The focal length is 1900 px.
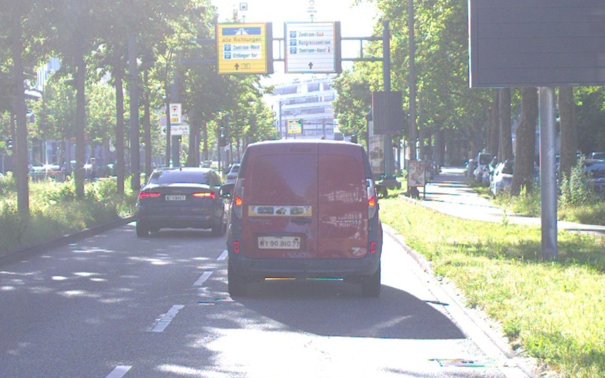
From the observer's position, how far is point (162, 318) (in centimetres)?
1878

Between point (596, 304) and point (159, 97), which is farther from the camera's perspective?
point (159, 97)

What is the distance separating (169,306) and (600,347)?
6858 mm

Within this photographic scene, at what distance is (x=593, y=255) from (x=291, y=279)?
23.1 feet

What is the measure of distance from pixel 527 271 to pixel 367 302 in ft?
11.7

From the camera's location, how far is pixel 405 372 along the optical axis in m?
14.4

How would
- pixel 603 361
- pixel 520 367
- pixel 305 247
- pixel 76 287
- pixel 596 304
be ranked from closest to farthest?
1. pixel 603 361
2. pixel 520 367
3. pixel 596 304
4. pixel 305 247
5. pixel 76 287

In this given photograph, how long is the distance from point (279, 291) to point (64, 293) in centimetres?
251

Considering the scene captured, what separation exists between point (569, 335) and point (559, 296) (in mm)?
3877

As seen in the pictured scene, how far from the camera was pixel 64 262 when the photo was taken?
91.9ft

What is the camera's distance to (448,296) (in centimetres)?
2211

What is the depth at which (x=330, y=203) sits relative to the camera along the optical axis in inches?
810

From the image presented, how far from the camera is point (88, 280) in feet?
78.9

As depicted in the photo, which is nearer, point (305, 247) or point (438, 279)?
point (305, 247)

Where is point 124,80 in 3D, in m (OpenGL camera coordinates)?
(-5.55, 3.36, -59.31)

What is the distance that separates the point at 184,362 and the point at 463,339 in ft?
10.4

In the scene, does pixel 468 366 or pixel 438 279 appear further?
pixel 438 279

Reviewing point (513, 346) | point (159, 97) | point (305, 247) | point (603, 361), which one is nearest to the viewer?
point (603, 361)

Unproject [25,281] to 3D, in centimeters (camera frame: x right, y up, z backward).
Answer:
(-349, -116, -2397)

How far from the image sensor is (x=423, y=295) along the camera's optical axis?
22.1 metres

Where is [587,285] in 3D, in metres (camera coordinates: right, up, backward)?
(3.11, -1.05, -20.70)

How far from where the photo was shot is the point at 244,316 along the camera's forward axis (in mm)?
19074

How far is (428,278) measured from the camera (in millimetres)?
25050
